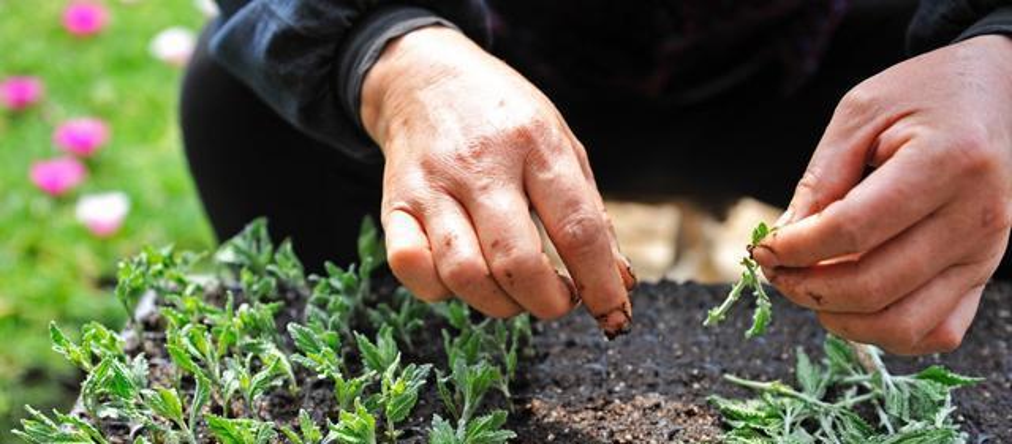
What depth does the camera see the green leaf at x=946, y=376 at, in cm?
81.0 centimeters
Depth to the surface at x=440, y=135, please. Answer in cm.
78.9 centimeters
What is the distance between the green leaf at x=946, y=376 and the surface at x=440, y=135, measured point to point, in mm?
248 millimeters
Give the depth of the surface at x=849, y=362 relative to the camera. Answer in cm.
86.0 centimeters
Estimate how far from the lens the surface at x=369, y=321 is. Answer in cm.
91.5 centimeters
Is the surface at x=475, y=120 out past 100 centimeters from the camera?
no
